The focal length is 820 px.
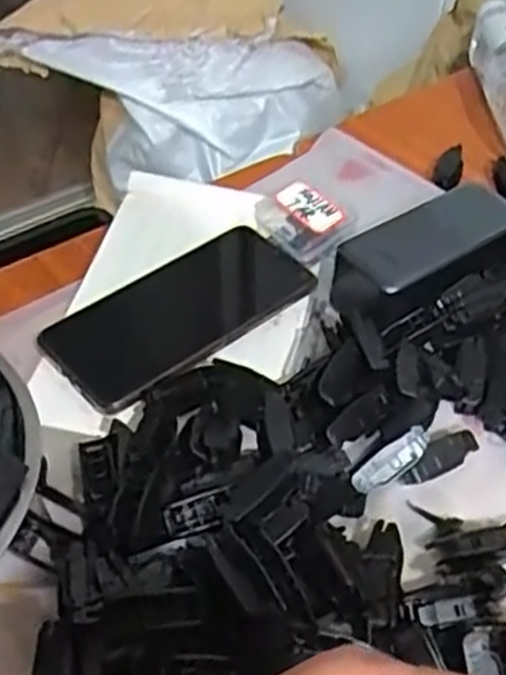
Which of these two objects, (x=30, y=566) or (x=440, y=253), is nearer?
(x=30, y=566)

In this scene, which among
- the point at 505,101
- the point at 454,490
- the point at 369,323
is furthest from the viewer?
the point at 505,101

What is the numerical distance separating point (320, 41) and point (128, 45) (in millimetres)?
264

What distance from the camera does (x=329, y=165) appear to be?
63.1cm

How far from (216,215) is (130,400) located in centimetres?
16.1

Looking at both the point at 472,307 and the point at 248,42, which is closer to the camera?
the point at 472,307

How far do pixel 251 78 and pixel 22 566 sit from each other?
86.2cm

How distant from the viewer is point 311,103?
1199mm

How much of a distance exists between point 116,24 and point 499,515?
3.144 ft

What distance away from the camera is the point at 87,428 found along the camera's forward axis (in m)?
0.457

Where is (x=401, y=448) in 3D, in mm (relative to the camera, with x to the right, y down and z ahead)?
(79, 59, 433)

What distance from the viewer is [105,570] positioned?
1.221 feet

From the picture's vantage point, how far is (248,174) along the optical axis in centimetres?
63.6

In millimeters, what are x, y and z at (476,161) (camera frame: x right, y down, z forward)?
(197, -155, 717)

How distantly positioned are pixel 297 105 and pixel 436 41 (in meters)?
0.328

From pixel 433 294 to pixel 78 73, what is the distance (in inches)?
30.91

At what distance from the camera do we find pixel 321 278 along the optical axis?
54.3cm

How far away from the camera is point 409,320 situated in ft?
1.639

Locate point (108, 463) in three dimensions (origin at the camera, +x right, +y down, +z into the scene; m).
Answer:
(-0.075, 0.066, 0.428)

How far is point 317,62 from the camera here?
1155mm

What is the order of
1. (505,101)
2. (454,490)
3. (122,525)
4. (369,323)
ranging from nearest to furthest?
(122,525), (454,490), (369,323), (505,101)

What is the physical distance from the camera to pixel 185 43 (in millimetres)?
1100

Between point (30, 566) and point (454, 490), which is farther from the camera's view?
point (454, 490)
